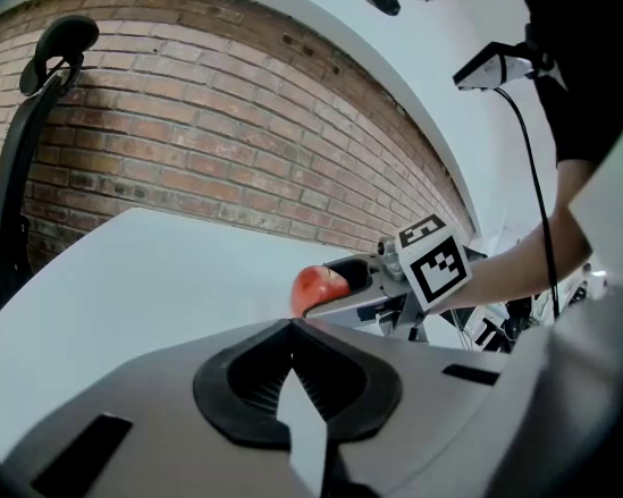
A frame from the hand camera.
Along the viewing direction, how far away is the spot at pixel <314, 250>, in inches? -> 24.4 in
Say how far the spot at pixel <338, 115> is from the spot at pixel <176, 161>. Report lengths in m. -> 0.544 m
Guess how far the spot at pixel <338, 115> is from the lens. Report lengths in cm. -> 50.7 cm
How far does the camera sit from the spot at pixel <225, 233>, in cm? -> 43.2 cm
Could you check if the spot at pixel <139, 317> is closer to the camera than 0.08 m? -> no
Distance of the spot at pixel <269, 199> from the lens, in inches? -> 20.4 in
